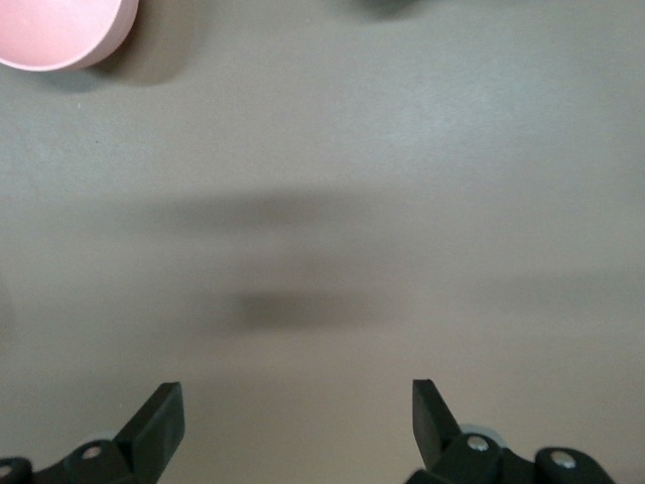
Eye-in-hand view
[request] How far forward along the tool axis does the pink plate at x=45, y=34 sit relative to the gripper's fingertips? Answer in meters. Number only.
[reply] 0.158
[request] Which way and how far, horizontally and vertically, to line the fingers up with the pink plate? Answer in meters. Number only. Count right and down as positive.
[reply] -0.201, -0.203
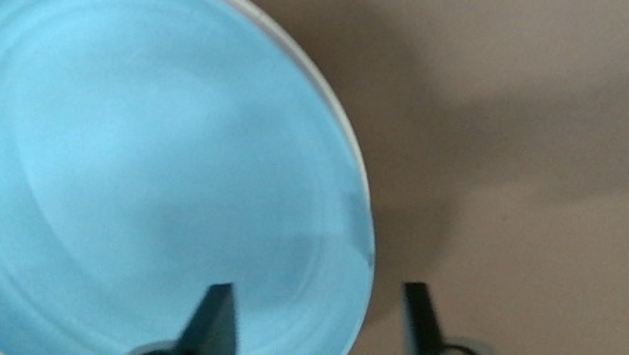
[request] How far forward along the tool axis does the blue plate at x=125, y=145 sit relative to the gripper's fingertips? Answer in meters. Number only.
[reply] 0.053
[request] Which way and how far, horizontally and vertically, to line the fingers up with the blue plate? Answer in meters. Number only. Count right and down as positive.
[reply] -0.078, -0.040
